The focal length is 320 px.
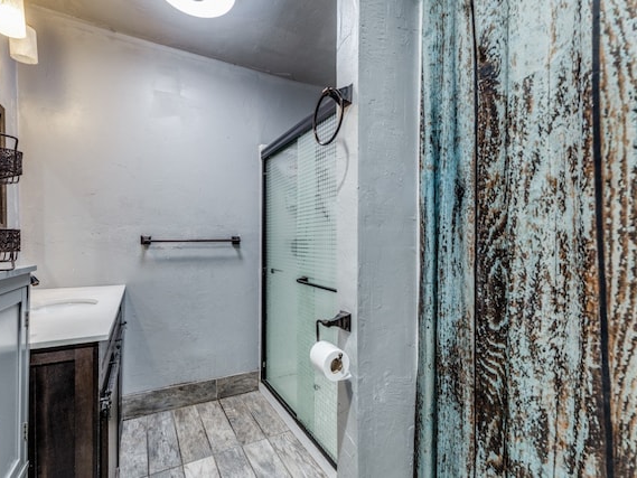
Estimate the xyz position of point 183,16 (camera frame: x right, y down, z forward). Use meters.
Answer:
(-0.81, -1.33, 1.86)

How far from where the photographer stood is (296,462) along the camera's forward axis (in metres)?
1.68

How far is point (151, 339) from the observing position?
2.12m

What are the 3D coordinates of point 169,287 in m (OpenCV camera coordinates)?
(-1.04, 0.34, 2.18)

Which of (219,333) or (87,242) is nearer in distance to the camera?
(87,242)

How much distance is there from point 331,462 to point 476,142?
161 centimetres

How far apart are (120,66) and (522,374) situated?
102 inches

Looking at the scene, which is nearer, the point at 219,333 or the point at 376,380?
the point at 376,380

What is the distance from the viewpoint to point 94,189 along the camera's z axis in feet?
6.45

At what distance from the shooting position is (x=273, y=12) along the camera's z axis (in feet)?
6.12

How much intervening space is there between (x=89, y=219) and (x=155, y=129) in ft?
2.41

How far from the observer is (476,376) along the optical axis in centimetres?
77

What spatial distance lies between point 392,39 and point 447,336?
0.85m

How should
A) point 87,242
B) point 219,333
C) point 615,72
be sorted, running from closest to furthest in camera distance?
point 615,72
point 87,242
point 219,333

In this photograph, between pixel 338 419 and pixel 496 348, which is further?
pixel 338 419

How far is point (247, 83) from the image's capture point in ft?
8.00

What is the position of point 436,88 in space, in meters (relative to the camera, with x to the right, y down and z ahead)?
(0.32, -0.41, 0.88)

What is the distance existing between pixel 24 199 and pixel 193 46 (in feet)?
4.74

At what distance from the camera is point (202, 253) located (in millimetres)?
2284

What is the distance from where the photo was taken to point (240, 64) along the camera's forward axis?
2.38 meters

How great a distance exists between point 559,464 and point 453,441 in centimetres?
25

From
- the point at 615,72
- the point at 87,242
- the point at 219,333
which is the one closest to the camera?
the point at 615,72

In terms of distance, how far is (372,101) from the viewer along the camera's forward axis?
0.92 metres
